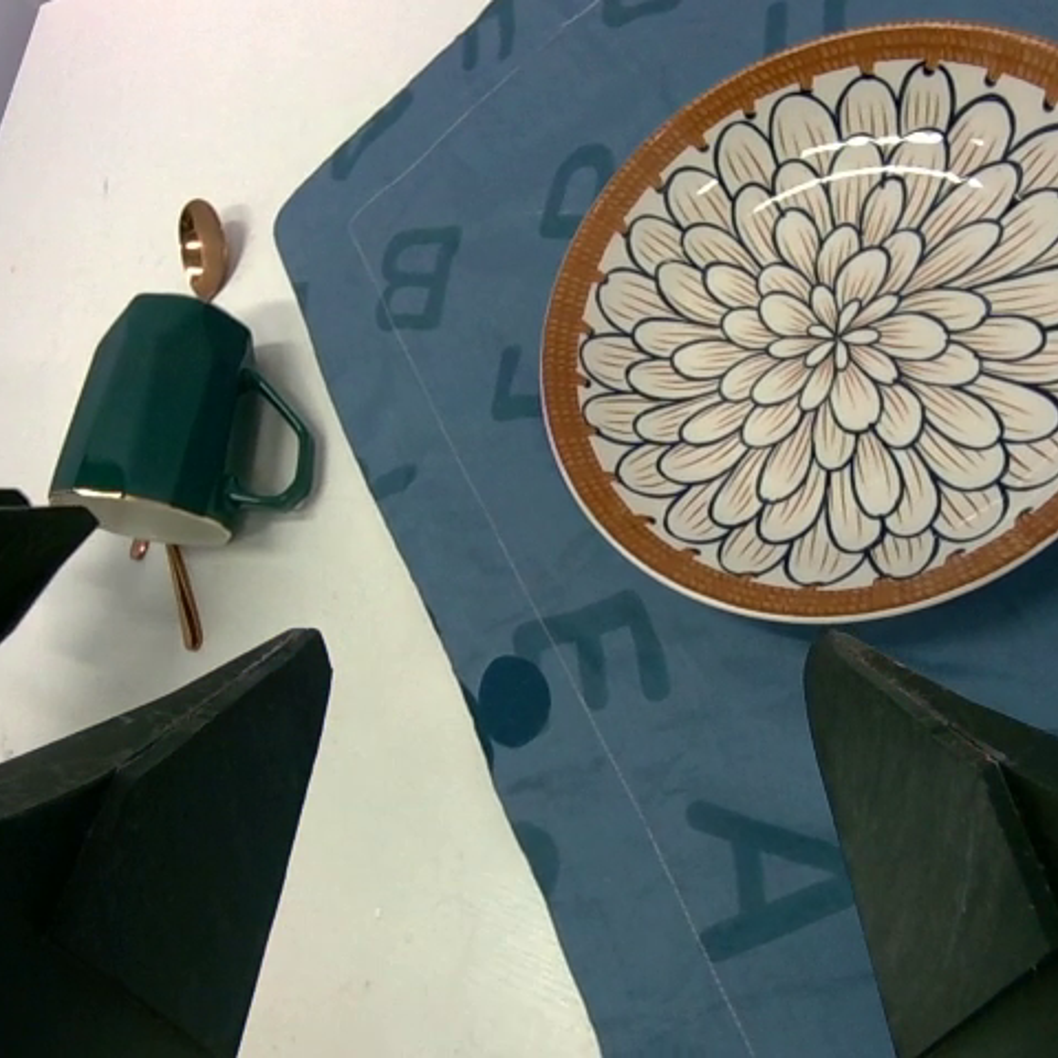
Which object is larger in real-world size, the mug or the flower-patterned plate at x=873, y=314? The flower-patterned plate
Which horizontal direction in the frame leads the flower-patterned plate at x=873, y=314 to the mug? Left
